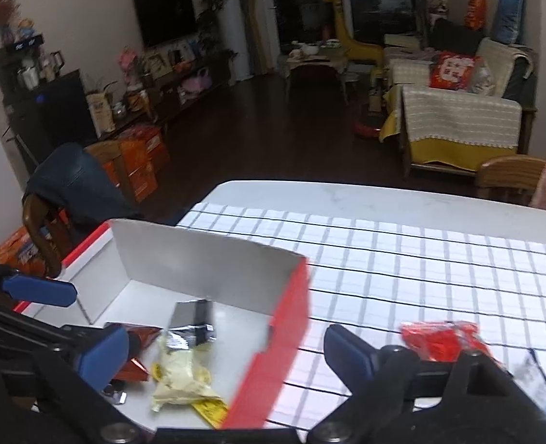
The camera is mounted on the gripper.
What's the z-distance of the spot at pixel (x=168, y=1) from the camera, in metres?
Close to 3.25 metres.
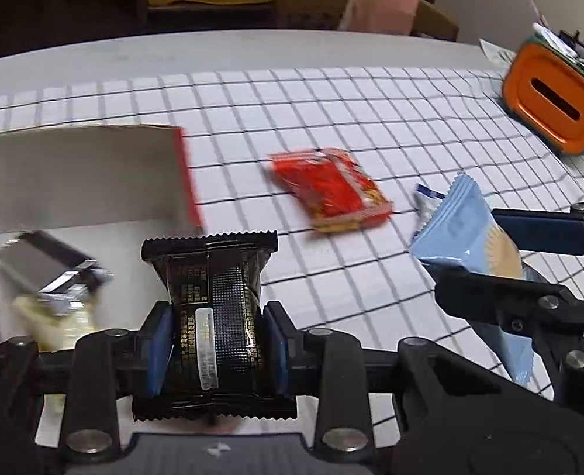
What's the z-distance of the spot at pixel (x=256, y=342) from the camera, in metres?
Close to 0.14 metres.
